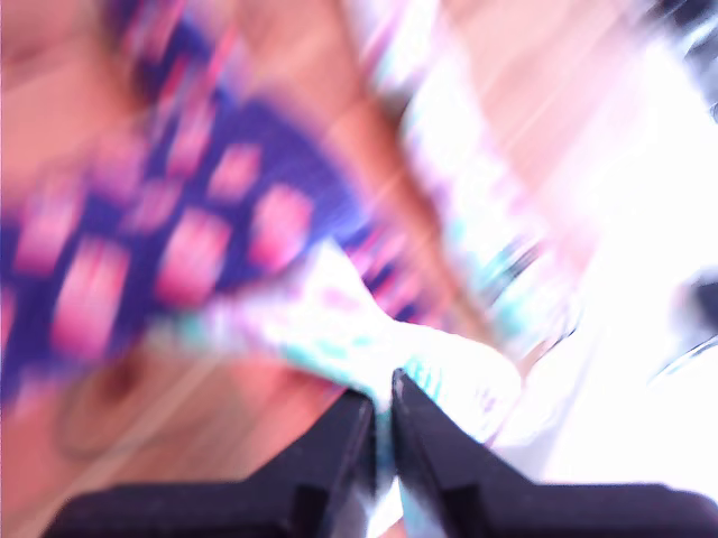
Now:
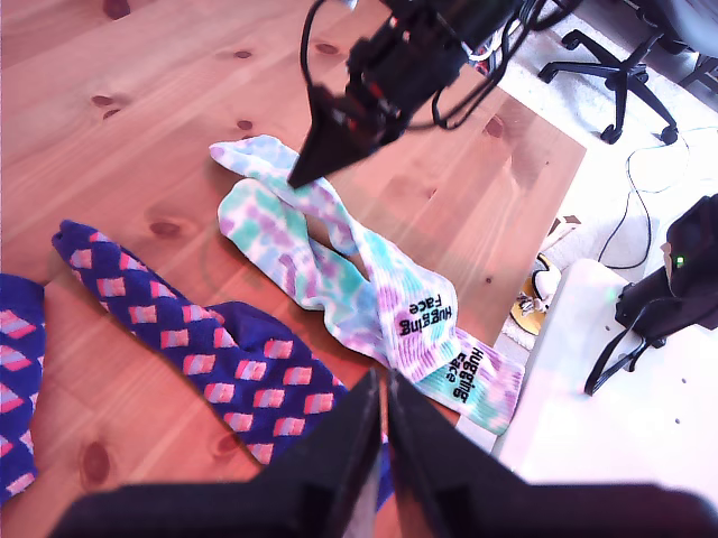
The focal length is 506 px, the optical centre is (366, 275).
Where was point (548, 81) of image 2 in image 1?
out of view
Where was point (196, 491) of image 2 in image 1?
on the gripper
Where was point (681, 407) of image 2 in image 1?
out of view
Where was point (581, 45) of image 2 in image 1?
out of view
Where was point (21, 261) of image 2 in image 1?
out of view
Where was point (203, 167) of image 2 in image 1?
out of view
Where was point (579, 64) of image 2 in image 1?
out of view
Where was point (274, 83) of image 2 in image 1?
out of view
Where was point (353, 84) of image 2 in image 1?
out of view
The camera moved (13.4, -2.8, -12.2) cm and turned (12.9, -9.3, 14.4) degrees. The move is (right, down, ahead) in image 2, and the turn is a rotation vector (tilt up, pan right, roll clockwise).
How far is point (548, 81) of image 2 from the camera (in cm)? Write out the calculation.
Match in image 1: out of view, so can't triangulate
Depth by eye ~ 217.8 cm
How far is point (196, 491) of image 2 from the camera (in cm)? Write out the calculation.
Match in image 1: it moves with the camera, so can't triangulate
Depth by eye ~ 5.8 cm
